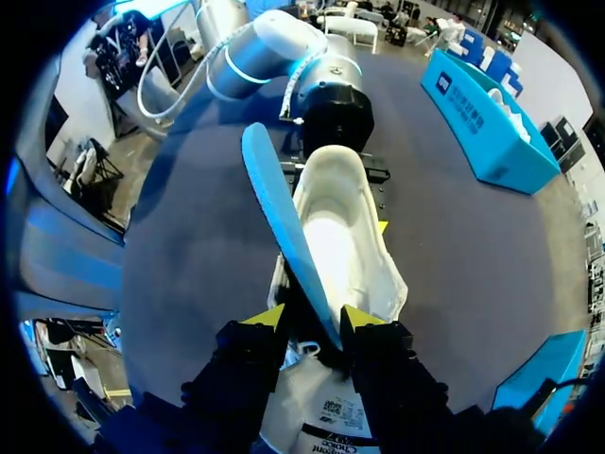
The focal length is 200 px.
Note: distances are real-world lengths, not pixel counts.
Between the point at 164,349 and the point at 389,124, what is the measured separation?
521mm

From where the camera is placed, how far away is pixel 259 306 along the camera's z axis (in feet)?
0.68

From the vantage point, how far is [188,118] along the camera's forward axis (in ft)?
1.05

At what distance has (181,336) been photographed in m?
0.19

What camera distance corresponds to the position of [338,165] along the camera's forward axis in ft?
0.46

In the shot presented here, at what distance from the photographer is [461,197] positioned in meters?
0.27

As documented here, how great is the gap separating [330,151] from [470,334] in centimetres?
30.4

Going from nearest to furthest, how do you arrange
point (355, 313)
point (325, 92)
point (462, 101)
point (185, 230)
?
point (355, 313) → point (325, 92) → point (185, 230) → point (462, 101)

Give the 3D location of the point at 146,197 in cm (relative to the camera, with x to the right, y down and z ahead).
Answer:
(-29.8, -6.3, 25.1)

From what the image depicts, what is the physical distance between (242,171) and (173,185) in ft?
0.42

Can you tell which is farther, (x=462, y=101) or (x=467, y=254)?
(x=462, y=101)

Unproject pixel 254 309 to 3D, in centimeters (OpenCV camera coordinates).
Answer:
(-6.9, 8.7, 20.6)

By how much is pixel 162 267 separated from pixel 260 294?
15.4 cm

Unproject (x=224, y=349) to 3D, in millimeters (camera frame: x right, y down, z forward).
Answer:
(-39, 50, 68)

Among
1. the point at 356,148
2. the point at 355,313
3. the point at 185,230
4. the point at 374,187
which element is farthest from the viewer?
the point at 185,230

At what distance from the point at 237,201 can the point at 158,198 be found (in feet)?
0.52

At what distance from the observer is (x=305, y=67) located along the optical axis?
20.3 centimetres

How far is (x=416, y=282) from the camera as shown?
222mm

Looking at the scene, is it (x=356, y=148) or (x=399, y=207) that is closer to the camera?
(x=356, y=148)

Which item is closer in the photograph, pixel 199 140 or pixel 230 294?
pixel 230 294

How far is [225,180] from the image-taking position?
10.33 inches

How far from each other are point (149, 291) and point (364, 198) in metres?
0.30

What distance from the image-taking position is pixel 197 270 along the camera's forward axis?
21.7 centimetres
